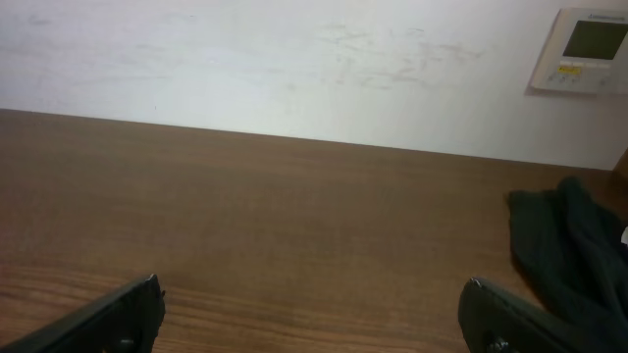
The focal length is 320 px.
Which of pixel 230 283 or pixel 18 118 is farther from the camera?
pixel 18 118

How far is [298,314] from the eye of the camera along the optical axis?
0.924ft

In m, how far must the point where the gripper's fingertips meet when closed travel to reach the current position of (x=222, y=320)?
0.212

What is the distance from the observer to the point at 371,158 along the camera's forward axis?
0.570m

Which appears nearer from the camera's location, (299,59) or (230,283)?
(230,283)

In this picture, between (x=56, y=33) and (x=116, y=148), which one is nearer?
(x=116, y=148)

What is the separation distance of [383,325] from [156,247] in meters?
0.244

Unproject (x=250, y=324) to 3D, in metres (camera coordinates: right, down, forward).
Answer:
(-0.051, 0.127, 0.269)

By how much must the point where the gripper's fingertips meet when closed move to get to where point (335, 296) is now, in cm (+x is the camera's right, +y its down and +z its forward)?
(2.3, 8.0, 20.7)

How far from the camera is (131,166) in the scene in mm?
488

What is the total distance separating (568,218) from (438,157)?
0.764 feet

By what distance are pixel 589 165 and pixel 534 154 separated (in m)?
0.110

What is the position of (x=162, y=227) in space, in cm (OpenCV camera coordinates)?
(-17.3, 6.1, 36.9)

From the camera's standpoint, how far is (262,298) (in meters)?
0.293

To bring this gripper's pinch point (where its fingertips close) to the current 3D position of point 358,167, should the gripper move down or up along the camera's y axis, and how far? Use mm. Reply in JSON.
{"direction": "up", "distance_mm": 49}

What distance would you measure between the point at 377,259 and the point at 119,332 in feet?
1.000

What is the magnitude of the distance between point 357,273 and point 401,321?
0.210ft

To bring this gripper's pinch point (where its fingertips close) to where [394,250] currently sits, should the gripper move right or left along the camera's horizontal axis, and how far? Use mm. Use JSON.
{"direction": "right", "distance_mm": 96}

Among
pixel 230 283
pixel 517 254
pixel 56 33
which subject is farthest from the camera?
pixel 56 33

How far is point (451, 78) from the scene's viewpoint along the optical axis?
0.559 meters

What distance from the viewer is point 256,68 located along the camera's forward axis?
57.9 centimetres

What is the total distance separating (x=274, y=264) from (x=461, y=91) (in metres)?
0.459

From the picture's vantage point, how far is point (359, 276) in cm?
32.6

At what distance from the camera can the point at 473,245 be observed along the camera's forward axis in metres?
0.380

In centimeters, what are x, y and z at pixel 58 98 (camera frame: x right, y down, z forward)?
(-50.4, -15.3, 62.9)

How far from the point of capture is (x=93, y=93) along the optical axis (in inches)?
24.40

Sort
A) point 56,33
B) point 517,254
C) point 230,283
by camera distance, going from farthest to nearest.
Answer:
point 56,33 → point 517,254 → point 230,283
